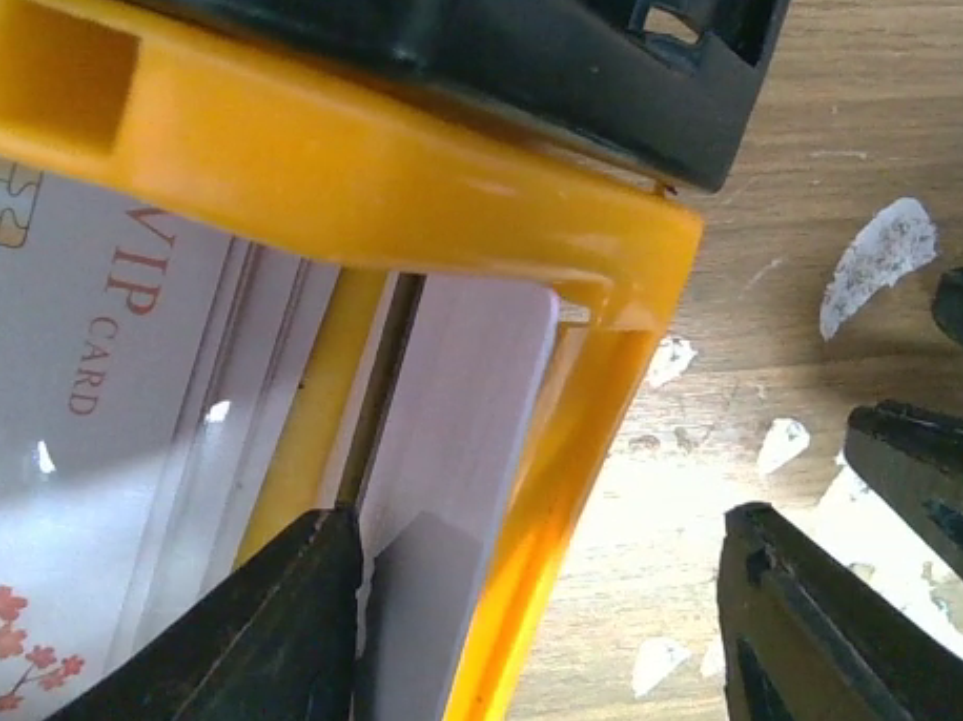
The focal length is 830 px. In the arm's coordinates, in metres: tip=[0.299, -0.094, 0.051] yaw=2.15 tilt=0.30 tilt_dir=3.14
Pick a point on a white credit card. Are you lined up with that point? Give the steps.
White credit card: pixel (85, 358)
Spot straight below the gripper: (527, 522)
Error right in the picture: about -0.055 m
Error up in the picture: about 0.020 m
Picture right, in the arm's axes = (cos(yaw), sin(yaw)) = (cos(2.15), sin(2.15)) = (-0.547, 0.837)
Picture up, in the arm's axes = (-sin(yaw), cos(yaw)) = (-0.837, -0.547)
Move = error right * picture right + error up * picture up = -0.055 * (-0.547, 0.837) + 0.020 * (-0.837, -0.547) = (0.013, -0.057) m
New position = tip + move = (0.299, -0.094) + (0.013, -0.057) = (0.312, -0.151) m
Length of the move = sqrt(0.013^2 + (-0.057)^2) = 0.058 m
Lined up (within 0.02 m)? 0.058 >= 0.02, so no
